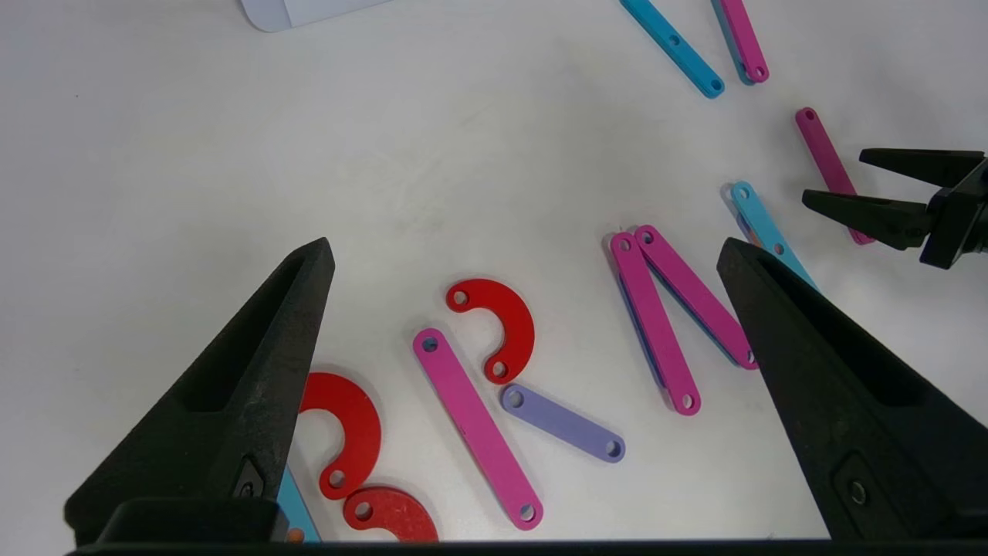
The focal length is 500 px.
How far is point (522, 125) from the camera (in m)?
0.360
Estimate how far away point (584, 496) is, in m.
0.305
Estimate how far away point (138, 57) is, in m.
0.307
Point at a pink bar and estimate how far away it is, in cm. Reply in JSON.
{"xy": [495, 460], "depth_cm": 28.7}
